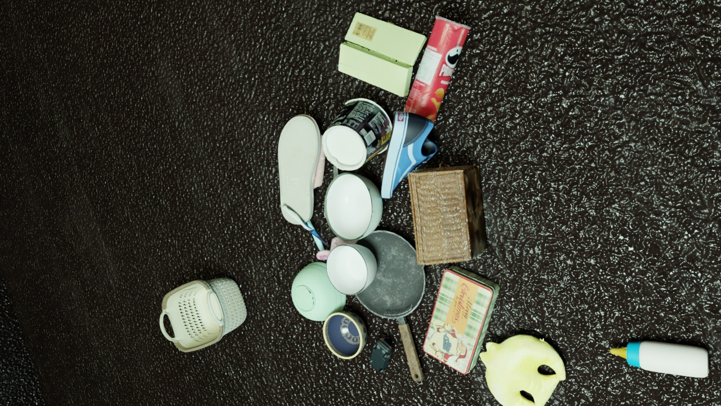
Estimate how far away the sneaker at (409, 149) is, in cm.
105.6
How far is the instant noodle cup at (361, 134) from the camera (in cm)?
110.8
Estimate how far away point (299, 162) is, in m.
1.23
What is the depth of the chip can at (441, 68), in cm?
103.6
